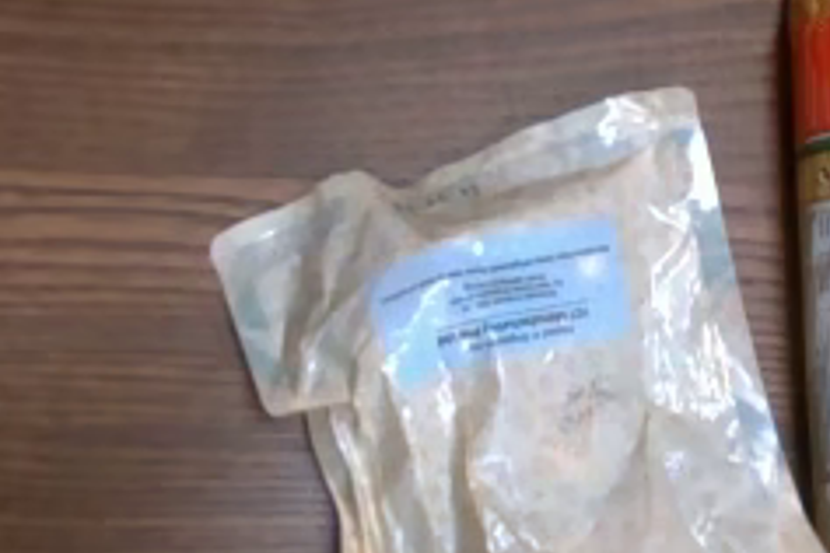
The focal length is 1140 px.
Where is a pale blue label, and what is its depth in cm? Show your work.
Pixel: (523, 288)
Opposite edges: (375, 326), (620, 269)
Size in pixels = √((620 - 375)² + (326 - 269)²) = 252 px
Real size ≈ 7.3 cm
Depth = focal length · real size / size in pixels = 1140 · 7.3 / 252 = 33.0 cm
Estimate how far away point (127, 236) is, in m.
0.32
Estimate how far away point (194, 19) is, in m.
0.34
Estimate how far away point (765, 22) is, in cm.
37.2
